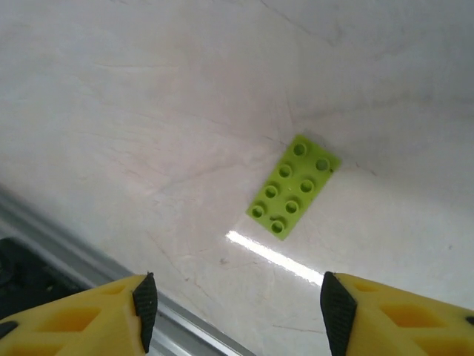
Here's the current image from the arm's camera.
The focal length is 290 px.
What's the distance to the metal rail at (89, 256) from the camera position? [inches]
about 10.9 in
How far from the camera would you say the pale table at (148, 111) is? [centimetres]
about 23.4 cm
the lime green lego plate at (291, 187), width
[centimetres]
about 3.1 cm
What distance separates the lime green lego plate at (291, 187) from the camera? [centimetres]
about 18.4 cm
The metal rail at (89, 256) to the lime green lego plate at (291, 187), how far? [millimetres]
about 209 mm
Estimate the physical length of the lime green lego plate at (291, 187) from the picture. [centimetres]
about 6.3 cm
